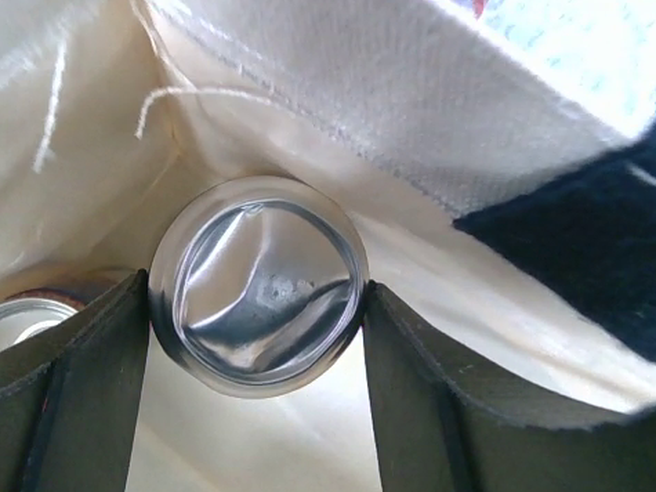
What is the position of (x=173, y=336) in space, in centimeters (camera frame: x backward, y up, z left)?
(-12.7, -2.1, 3.7)

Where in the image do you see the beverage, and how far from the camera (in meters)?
[257, 286], 0.130 meters

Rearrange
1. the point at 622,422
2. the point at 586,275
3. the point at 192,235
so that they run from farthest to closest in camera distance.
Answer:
the point at 192,235
the point at 586,275
the point at 622,422

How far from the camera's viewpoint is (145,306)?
0.129 m

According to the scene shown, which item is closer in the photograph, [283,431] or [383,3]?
[383,3]

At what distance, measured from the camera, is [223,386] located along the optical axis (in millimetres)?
130

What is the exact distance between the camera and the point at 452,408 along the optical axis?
72 mm

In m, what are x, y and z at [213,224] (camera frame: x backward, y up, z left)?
(-0.129, 0.005, 0.028)

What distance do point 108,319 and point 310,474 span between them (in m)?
0.238

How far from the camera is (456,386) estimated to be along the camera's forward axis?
0.080 m

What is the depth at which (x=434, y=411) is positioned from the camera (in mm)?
77

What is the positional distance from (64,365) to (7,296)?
0.318ft

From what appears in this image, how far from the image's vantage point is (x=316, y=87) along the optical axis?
0.220 feet

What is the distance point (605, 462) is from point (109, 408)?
0.288 feet

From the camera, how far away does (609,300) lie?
0.068 meters

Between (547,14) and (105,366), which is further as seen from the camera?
(547,14)

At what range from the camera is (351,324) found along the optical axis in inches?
5.36
